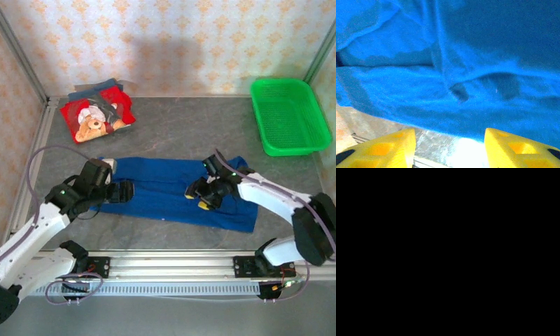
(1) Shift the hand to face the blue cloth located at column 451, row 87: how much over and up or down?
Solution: 0.2 cm right, 1.3 cm up
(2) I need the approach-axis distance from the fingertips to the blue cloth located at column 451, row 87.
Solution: 4.2 cm
